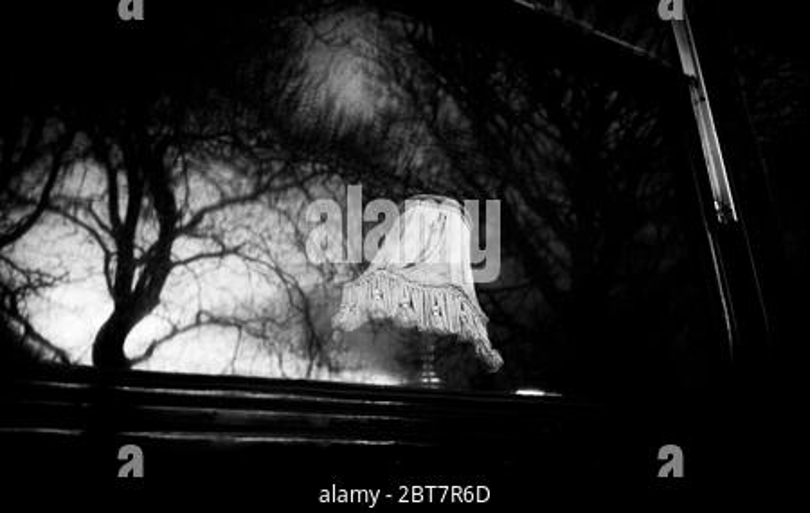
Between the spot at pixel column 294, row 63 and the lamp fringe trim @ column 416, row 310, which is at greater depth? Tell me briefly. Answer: The spot at pixel column 294, row 63 is more distant.
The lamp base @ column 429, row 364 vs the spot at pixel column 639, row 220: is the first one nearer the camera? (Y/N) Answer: Y.
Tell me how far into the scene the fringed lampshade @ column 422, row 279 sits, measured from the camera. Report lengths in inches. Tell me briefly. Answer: It's about 36.9 inches away.
